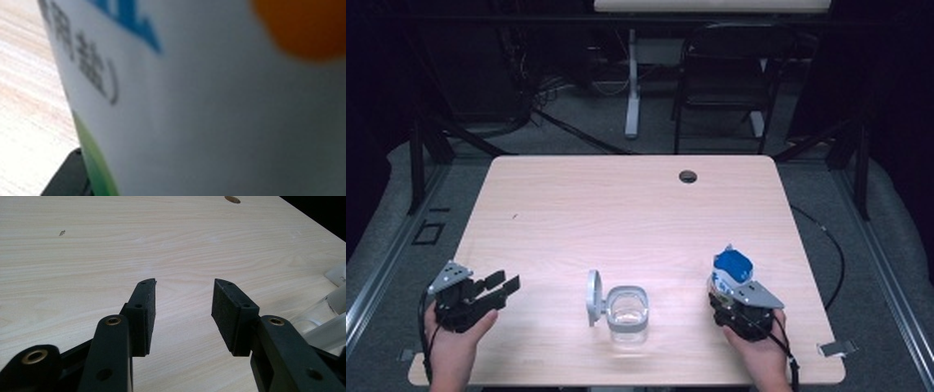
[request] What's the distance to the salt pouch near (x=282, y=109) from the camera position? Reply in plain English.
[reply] Roughly 4.0 cm from the viewpoint.
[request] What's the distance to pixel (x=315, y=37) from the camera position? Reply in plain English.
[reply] Roughly 3.6 cm from the viewpoint.
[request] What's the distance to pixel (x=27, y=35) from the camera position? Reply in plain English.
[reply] Roughly 18.6 cm from the viewpoint.
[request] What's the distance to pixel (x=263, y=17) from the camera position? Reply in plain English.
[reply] Roughly 3.6 cm from the viewpoint.
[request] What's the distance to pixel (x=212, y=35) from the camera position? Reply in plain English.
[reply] Roughly 3.9 cm from the viewpoint.
